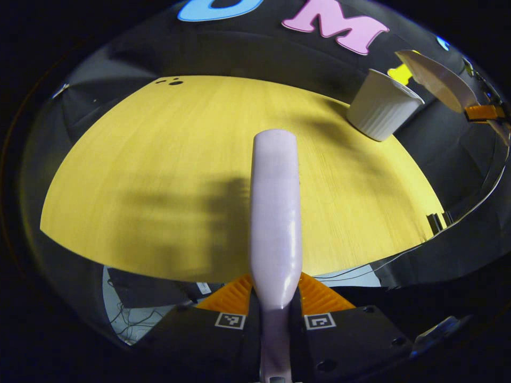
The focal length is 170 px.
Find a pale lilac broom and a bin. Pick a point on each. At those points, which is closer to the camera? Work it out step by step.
Pale lilac broom: at (276, 207), depth ~ 11.4 cm
Bin: at (382, 106), depth ~ 35.7 cm
Compare the depths: 11.4 < 35.7
Closer to the camera: pale lilac broom
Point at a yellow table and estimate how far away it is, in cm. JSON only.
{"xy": [146, 175], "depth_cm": 18.2}
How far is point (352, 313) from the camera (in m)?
0.063
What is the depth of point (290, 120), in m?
0.356
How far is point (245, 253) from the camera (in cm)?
17.1
